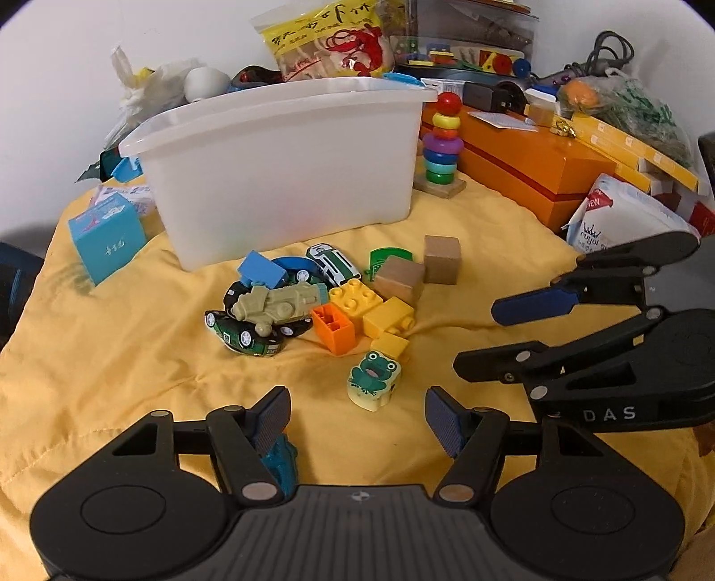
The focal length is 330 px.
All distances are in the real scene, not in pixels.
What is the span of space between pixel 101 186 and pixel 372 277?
0.465 m

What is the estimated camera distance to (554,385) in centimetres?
11.0

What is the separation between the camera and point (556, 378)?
121 millimetres

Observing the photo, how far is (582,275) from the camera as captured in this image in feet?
0.498

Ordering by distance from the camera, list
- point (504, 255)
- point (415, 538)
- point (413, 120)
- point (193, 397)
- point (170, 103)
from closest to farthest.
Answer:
point (415, 538) < point (193, 397) < point (413, 120) < point (504, 255) < point (170, 103)

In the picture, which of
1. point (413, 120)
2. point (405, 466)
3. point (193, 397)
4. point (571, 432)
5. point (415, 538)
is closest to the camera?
point (415, 538)

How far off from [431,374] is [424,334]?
34 millimetres

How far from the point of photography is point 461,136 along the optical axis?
42.2 centimetres

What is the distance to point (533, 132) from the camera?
337 mm

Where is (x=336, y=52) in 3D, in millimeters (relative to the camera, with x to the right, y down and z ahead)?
(-37, -490, 470)

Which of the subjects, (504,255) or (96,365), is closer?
(96,365)

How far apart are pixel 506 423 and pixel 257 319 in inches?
6.55

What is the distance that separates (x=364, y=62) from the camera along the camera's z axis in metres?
0.473

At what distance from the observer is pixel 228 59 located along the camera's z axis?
1.739ft

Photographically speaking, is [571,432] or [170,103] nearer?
[571,432]

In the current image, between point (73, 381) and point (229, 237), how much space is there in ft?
0.608

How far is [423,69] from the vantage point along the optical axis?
470mm

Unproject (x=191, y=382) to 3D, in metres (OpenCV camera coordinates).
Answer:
(-0.111, 0.043, 0.202)

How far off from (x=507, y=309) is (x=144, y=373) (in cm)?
24.8

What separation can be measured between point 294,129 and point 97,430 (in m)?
0.266

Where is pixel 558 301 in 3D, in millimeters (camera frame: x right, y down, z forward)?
(114, -10, 163)

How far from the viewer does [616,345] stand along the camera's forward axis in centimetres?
10.1
